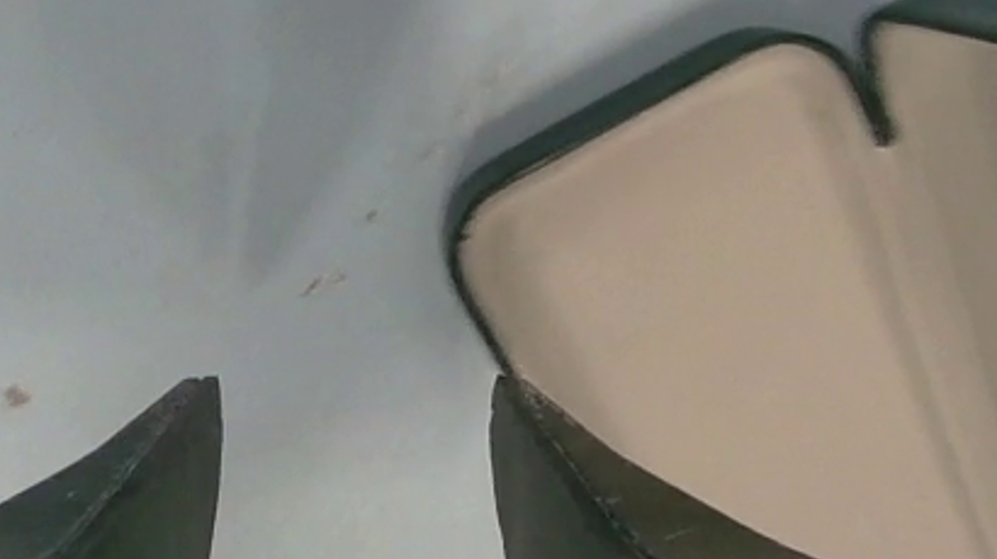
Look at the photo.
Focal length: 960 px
Q1. How far to the left or right of where the gripper is pointing is the case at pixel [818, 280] (centimeters)?
A1. right 8.5

Q2. How far is it, along the gripper's heading, from the fingertips to the case (centimeters)? Digits only.
A2. 3.0

